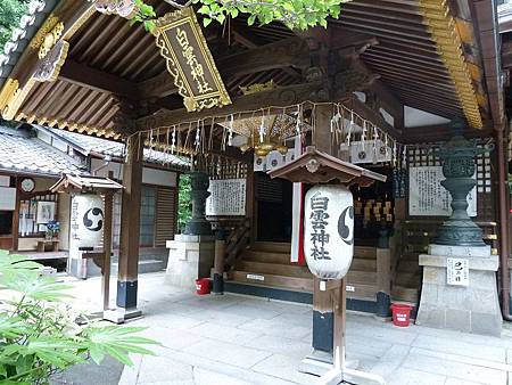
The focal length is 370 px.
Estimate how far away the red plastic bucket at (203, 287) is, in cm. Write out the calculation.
Edges: (202, 277), (202, 295)
Actual span ≈ 37.9 cm
Apparent span = 295 − 277 = 18 px
Depth = focal length × actual span ÷ apparent span = 370 × 37.9 ÷ 18 = 779.1 cm
